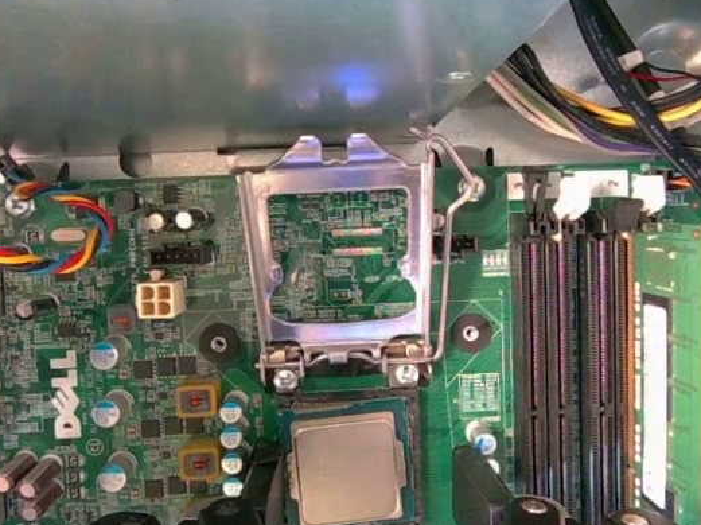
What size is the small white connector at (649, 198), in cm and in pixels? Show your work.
Actual size ~ 1.1 cm
Edge pixels: (649, 175), (649, 214)
Size in pixels = 214 - 175 = 39 px
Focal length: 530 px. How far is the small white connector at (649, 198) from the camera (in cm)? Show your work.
Depth = focal length * actual size / size in pixels = 530 * 1.1 / 39 = 14.9 cm
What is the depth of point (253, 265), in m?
0.14
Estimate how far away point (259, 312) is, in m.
0.14
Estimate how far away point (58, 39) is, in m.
0.07
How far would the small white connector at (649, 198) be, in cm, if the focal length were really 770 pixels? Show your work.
Depth = focal length * actual size / size in pixels = 770 * 1.1 / 39 = 21.7 cm
